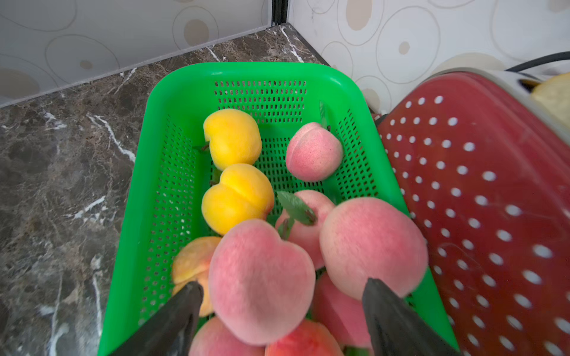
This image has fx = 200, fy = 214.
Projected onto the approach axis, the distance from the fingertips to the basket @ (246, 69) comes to 9 inches.
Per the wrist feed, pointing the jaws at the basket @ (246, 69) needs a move up.
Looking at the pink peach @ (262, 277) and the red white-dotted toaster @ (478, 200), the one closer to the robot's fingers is the pink peach.
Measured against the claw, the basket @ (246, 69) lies left.
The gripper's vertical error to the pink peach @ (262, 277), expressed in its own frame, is 1 inch down.
